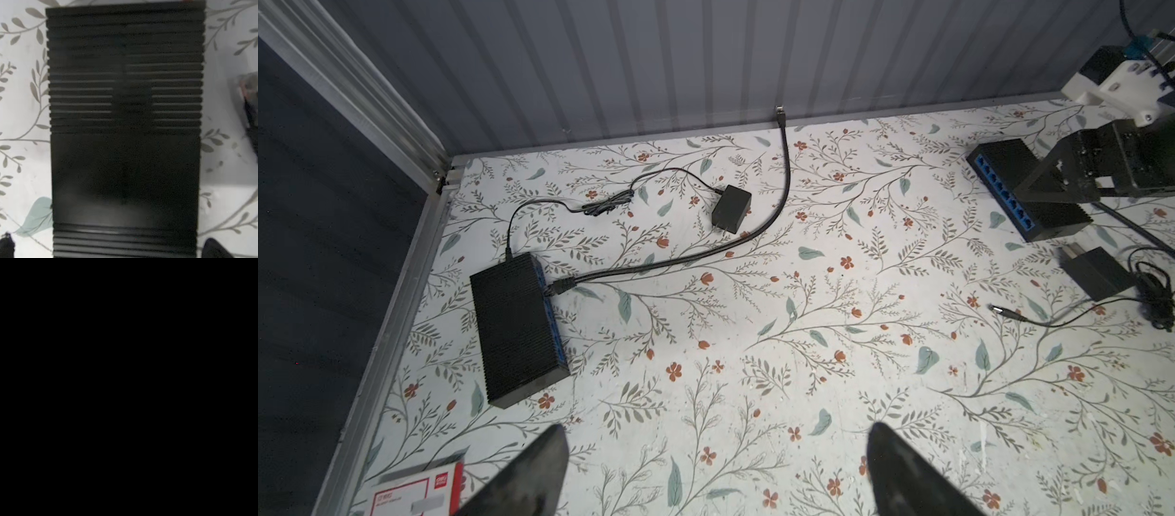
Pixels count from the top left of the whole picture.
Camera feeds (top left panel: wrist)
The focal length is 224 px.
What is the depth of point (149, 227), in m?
0.100
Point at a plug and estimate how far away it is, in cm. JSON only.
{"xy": [252, 94], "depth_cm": 9.9}
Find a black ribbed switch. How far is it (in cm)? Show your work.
Location: (125, 135)
Edge pixels: (51, 167), (199, 164)
Size in the image = sqrt((199 - 51)^2 + (167 - 164)^2) = 148 px
True size: about 6.6 cm
Depth = focal length * true size / size in the image = 224 * 6.6 / 148 = 10.0 cm
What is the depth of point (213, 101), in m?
0.116
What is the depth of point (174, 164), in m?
0.096
